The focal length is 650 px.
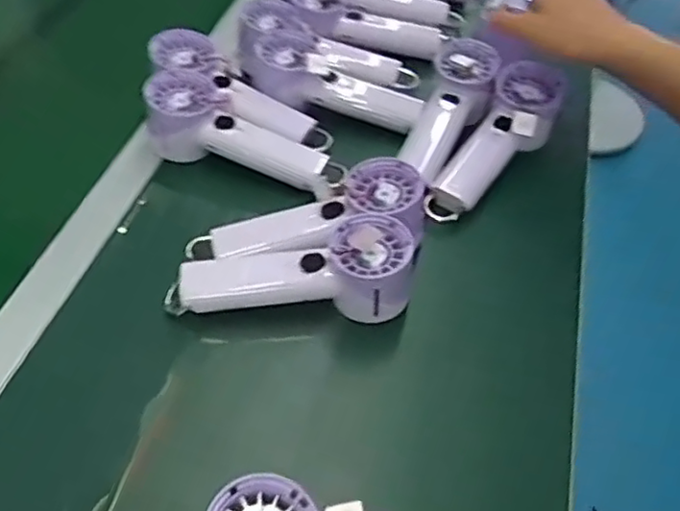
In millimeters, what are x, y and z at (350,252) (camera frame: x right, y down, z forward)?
(8, -3, 493)

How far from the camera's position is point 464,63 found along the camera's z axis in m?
0.66

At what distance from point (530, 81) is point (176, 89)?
1.112 ft

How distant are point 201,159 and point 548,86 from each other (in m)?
0.34

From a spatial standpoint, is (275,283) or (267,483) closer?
(267,483)

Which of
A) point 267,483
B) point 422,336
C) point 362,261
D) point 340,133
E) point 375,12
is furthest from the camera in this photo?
point 375,12

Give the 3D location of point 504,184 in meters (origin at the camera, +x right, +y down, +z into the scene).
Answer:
(0.153, -0.066, 0.608)

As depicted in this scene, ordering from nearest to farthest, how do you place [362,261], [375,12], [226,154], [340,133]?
[362,261] → [226,154] → [340,133] → [375,12]

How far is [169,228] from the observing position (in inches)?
22.48

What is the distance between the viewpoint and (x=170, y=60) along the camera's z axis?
64.7 centimetres

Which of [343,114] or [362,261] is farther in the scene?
[343,114]

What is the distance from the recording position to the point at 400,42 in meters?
0.75

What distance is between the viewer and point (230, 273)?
50.1 cm

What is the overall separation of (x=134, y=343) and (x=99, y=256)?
7.9cm

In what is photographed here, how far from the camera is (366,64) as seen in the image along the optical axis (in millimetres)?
694

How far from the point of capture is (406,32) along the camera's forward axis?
2.454ft

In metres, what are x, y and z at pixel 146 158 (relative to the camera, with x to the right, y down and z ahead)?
(-0.182, -0.091, 0.616)

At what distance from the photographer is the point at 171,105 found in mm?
599

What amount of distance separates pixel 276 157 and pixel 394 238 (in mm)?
163

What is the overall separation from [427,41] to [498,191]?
0.24m

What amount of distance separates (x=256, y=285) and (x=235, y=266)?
0.085ft

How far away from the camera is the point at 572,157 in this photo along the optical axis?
2.055ft

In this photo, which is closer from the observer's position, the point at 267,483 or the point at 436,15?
the point at 267,483
